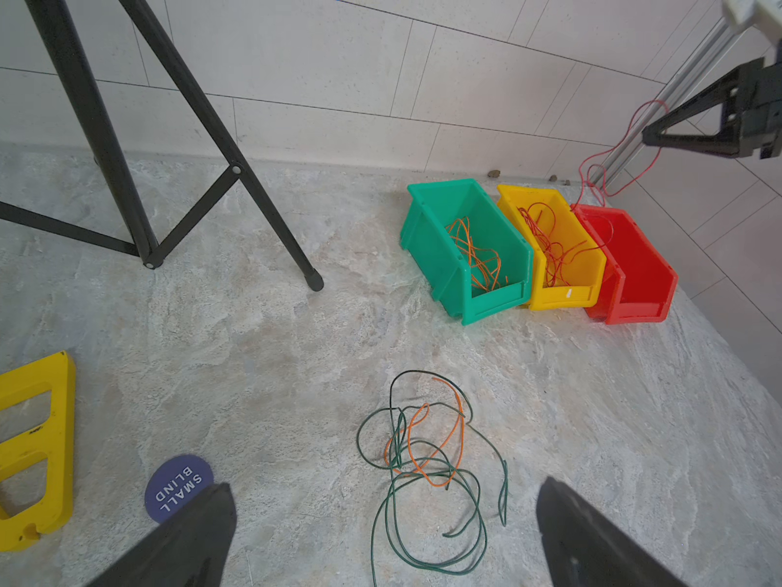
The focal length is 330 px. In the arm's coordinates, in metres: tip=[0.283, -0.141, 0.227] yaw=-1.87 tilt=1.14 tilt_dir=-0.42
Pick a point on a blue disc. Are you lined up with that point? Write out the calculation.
Blue disc: pixel (179, 485)
Going straight down, the gripper lands at: (316, 547)
Gap right in the image ≈ -0.113 m
Gap up in the image ≈ 0.036 m
Image right, in the arm's axes = (cos(yaw), sin(yaw)) = (cos(-1.87), sin(-1.87)) = (-0.295, -0.956)
Image up, in the arm's axes = (-sin(yaw), cos(yaw)) = (0.956, -0.295)
Move = gap right × image right + gap up × image up = -0.113 × (-0.295, -0.956) + 0.036 × (0.956, -0.295) = (0.068, 0.097) m
Goal = tip + move = (0.283, -0.141) + (0.068, 0.097) = (0.351, -0.044) m
Distance to move = √(0.068² + 0.097²) = 0.118 m
Lined up (within 0.02 m)? 0.118 ≥ 0.02, so no
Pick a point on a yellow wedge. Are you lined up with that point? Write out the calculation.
Yellow wedge: pixel (8, 447)
Going straight down, the gripper lands at: (316, 547)
Gap right in the image ≈ -0.230 m
Gap up in the image ≈ 0.051 m
Image right, in the arm's axes = (cos(yaw), sin(yaw)) = (cos(-1.87), sin(-1.87)) = (-0.295, -0.956)
Image up, in the arm's axes = (-sin(yaw), cos(yaw)) = (0.956, -0.295)
Move = gap right × image right + gap up × image up = -0.230 × (-0.295, -0.956) + 0.051 × (0.956, -0.295) = (0.117, 0.205) m
Goal = tip + move = (0.283, -0.141) + (0.117, 0.205) = (0.400, 0.064) m
Distance to move = √(0.117² + 0.205²) = 0.236 m
Lined up (within 0.02 m)? 0.236 ≥ 0.02, so no
